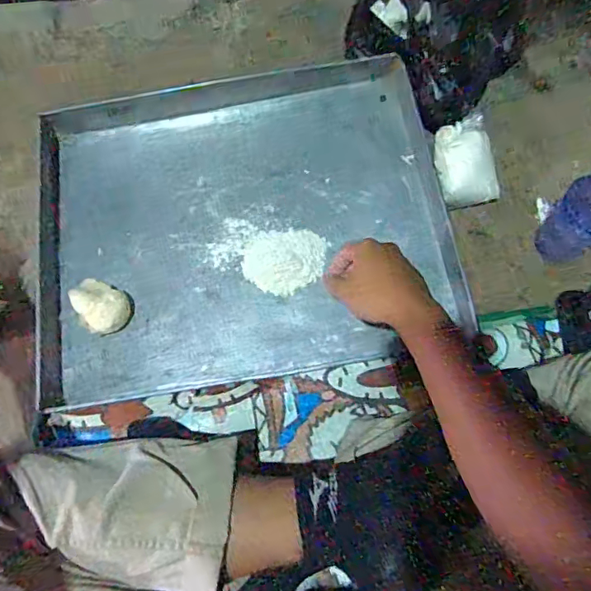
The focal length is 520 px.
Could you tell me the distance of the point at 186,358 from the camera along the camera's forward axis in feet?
2.104

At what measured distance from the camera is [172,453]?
507 mm

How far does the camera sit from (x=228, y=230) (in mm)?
691

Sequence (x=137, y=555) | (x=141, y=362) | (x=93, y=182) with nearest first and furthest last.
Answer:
(x=137, y=555) < (x=141, y=362) < (x=93, y=182)

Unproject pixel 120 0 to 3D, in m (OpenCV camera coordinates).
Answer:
(-0.273, -0.460, 0.803)

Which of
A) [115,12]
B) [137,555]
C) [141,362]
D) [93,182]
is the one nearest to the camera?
[137,555]

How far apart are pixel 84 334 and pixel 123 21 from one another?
1.659 feet

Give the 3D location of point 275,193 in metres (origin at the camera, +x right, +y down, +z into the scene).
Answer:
(-0.028, -0.140, 0.706)

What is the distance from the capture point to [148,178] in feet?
2.337

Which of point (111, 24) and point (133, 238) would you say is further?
point (111, 24)

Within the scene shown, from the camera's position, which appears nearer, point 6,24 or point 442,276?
point 442,276

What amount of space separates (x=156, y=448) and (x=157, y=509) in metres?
0.064

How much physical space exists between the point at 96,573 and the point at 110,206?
45.2 centimetres

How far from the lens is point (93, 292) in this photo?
0.630 meters

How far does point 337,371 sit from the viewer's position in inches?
24.78

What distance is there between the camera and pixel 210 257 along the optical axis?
0.682m

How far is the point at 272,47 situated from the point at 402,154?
11.00 inches

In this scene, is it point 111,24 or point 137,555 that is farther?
point 111,24

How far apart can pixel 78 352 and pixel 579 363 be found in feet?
1.890

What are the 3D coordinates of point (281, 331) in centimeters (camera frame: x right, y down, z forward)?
(-1.7, 4.5, 64.6)

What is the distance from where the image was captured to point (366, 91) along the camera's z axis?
73.0cm

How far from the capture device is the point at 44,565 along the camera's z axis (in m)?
0.429

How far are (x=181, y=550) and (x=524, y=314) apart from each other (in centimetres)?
46.8
